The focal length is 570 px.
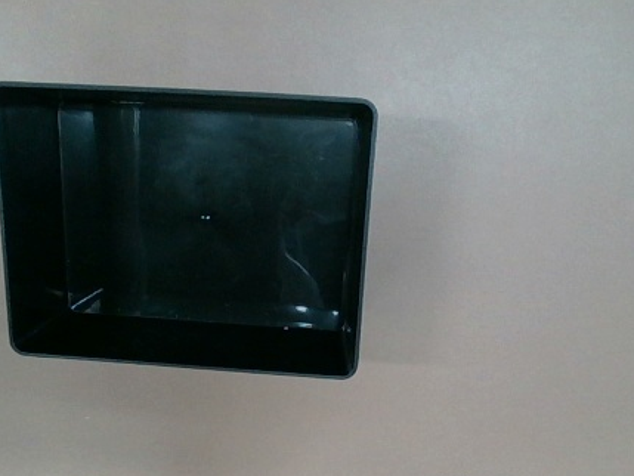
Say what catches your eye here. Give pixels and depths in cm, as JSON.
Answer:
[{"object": "box", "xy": [185, 226], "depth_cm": 59.3}]

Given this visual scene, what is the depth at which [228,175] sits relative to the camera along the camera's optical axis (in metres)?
0.580

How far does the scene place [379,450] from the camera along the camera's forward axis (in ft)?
2.049

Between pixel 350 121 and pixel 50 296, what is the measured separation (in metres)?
0.350

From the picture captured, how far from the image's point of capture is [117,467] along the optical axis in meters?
0.648

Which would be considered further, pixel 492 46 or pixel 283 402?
pixel 283 402

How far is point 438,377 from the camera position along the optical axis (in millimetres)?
605

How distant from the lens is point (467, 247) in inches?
22.77

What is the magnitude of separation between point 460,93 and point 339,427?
371 mm

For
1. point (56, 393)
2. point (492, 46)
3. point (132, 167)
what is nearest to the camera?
point (492, 46)

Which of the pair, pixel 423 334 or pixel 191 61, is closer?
pixel 191 61

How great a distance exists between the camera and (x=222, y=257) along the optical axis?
0.597m

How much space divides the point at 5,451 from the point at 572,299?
66.4cm

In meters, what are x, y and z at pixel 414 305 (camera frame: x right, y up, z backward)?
(0.101, -0.070, -0.592)

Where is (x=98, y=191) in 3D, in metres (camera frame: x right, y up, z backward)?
(-0.226, 0.048, -0.592)

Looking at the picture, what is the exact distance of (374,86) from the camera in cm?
55.6

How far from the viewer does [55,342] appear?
0.537m

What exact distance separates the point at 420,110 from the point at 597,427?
388mm
